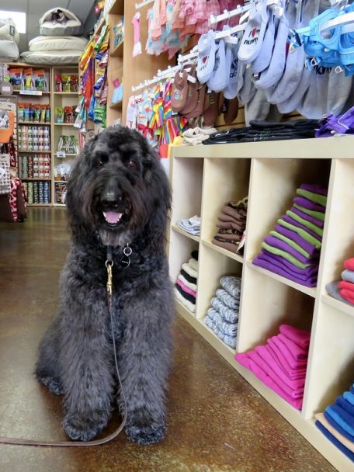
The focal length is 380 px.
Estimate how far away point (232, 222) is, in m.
1.91
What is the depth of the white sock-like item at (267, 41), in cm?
162.8
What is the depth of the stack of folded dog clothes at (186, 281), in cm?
238.7
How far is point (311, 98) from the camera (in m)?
1.65
